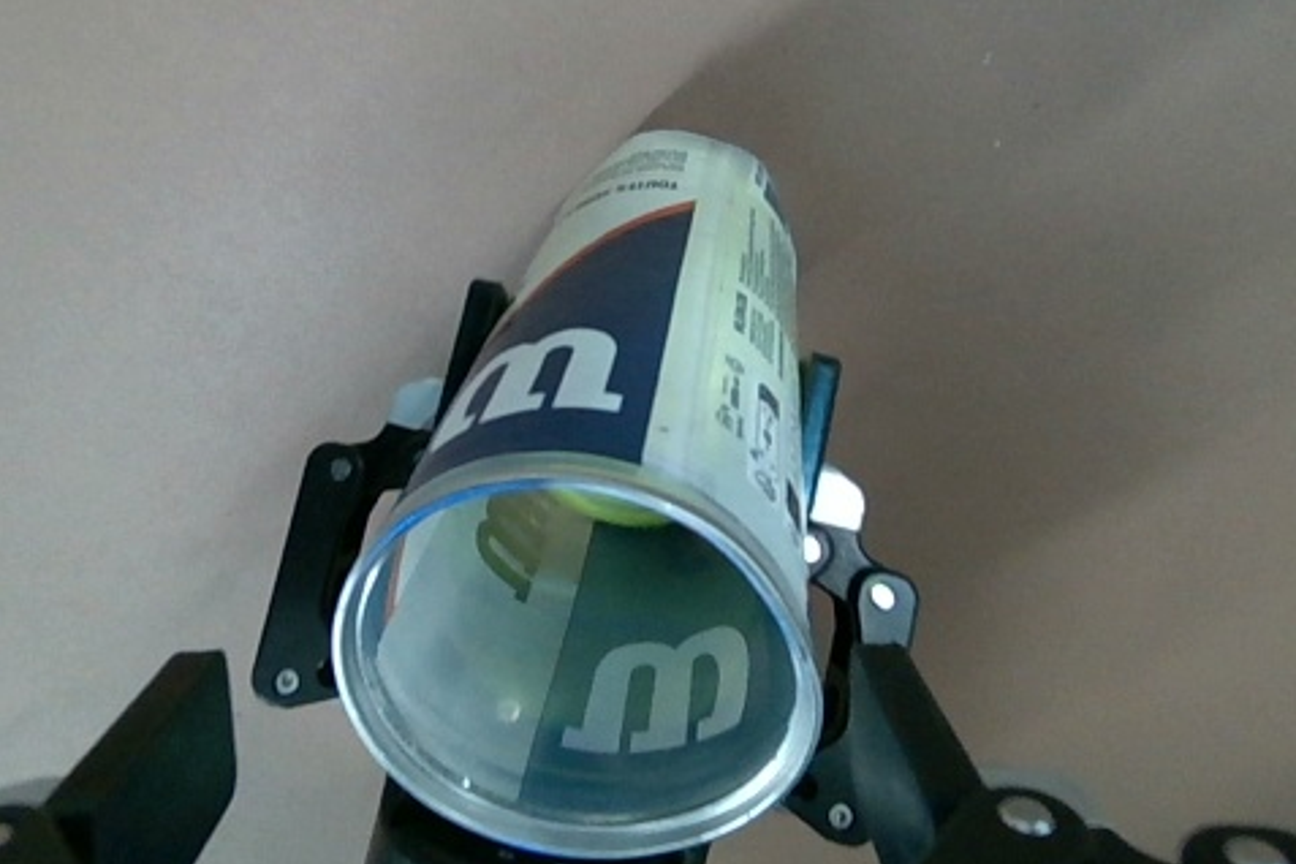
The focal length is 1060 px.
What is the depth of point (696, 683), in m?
0.225
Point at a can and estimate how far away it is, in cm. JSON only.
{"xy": [571, 631], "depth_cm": 24.4}
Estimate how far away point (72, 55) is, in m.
0.360
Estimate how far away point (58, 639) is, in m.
0.467
